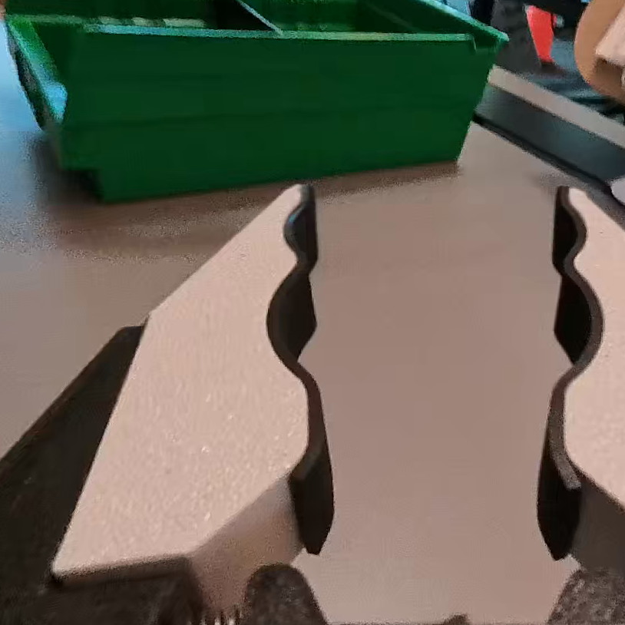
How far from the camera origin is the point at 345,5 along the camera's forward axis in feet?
1.842

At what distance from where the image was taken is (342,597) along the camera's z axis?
0.208m

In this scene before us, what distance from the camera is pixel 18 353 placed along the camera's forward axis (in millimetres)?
286

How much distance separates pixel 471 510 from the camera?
233 mm

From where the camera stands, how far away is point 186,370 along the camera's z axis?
8.9 centimetres

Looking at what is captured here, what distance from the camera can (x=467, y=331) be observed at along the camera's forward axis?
0.314 meters

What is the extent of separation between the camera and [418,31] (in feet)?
1.638

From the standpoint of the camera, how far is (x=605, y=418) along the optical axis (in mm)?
73
